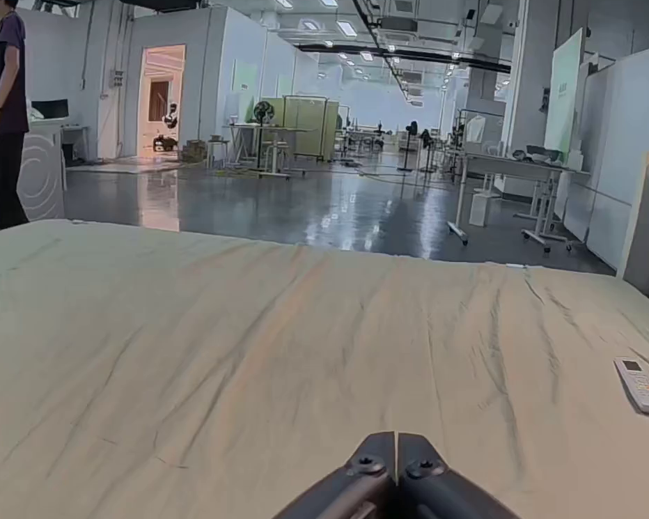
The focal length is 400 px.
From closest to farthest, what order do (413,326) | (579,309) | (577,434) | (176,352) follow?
(577,434), (176,352), (413,326), (579,309)

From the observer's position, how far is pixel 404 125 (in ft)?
22.431

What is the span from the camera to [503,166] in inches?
113.98

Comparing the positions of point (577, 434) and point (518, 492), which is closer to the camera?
point (518, 492)

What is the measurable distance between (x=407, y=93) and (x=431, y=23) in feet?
5.558

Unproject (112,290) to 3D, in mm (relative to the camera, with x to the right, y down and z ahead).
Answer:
(-424, 58, 724)

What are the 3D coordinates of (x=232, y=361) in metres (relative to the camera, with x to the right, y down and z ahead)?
(-0.130, 0.139, 0.531)

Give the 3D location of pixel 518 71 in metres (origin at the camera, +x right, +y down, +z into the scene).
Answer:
(2.764, -2.850, 4.956)

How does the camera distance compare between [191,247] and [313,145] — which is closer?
[191,247]

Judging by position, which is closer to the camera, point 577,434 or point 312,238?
point 577,434

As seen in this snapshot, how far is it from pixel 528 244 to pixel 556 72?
7.132ft

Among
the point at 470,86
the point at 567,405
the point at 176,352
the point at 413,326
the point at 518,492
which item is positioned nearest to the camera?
the point at 518,492

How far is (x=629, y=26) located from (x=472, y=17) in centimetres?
304.5

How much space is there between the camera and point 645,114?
2.066m

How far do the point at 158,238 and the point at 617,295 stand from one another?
1.233m

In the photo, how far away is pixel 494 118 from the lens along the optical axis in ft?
20.560

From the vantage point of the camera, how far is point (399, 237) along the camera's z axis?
10.405 ft

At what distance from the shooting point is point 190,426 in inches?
15.86

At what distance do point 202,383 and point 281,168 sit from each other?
5.576 meters

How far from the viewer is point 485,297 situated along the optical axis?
779mm

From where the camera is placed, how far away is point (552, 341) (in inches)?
23.58

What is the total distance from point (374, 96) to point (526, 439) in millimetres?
7233

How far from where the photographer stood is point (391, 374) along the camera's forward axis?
517mm
